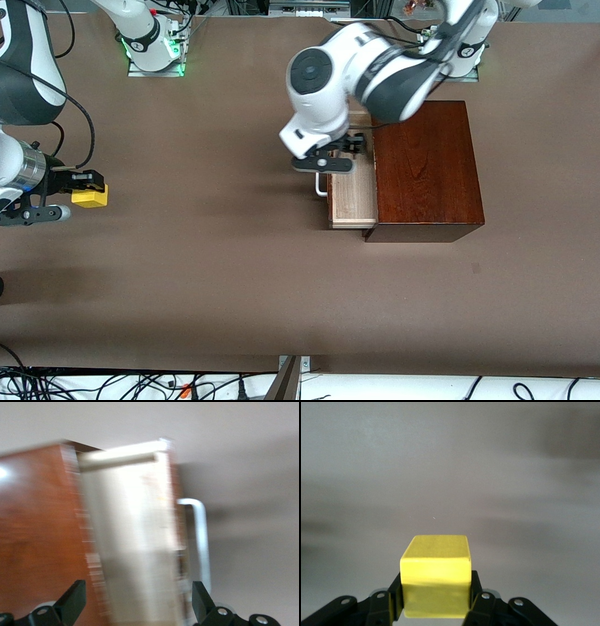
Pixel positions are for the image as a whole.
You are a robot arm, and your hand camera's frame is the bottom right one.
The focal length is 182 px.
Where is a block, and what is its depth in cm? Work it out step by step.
Position in the image: (435, 577)
Edge pixels: (400, 576), (471, 576)
Size in the image = 471 - 400 = 71 px
True size ≈ 5.0 cm
Depth = focal length × true size / size in the image = 182 × 5.0 / 71 = 12.8 cm
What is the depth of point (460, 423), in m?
0.392
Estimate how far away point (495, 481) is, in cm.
42.2
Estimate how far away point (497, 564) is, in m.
0.481
